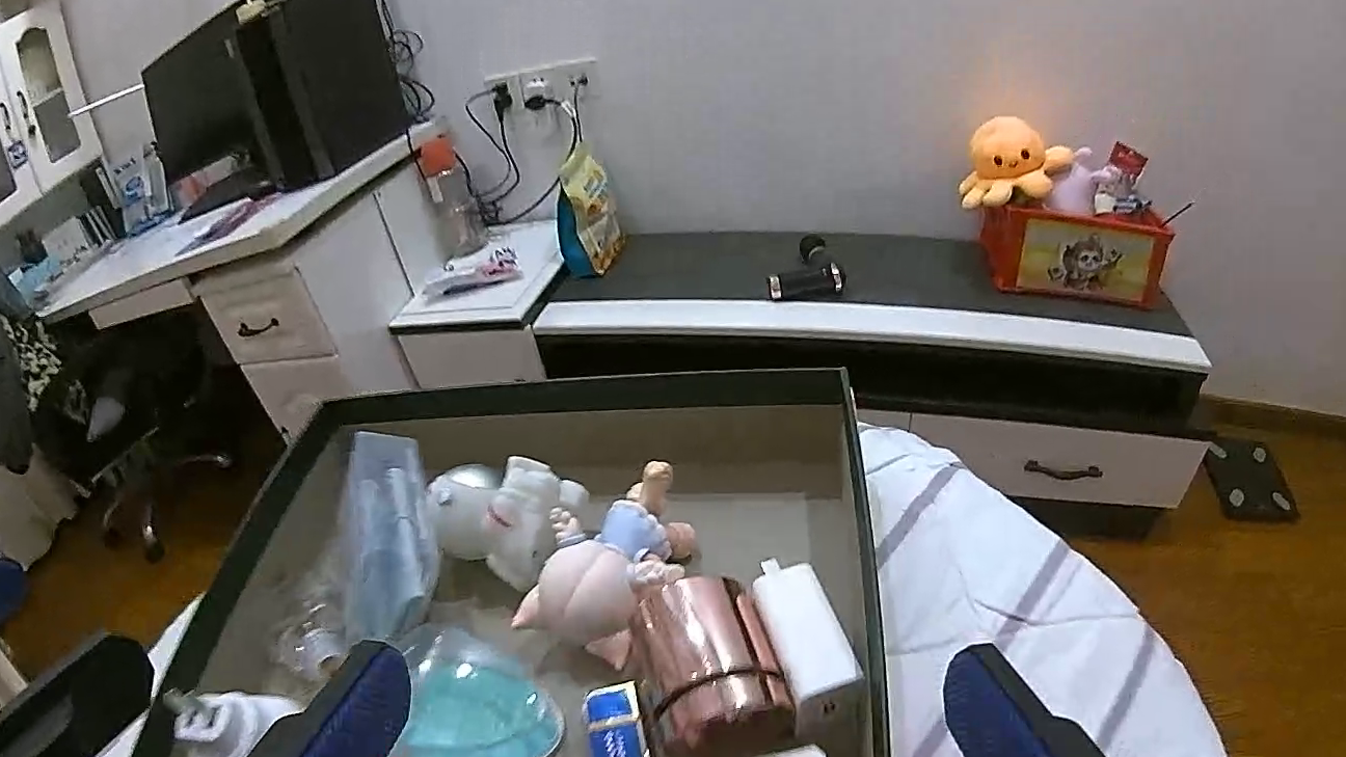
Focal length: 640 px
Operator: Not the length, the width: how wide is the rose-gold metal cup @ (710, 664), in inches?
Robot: 1.7 in
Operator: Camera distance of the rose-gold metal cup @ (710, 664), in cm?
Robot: 19.6 cm
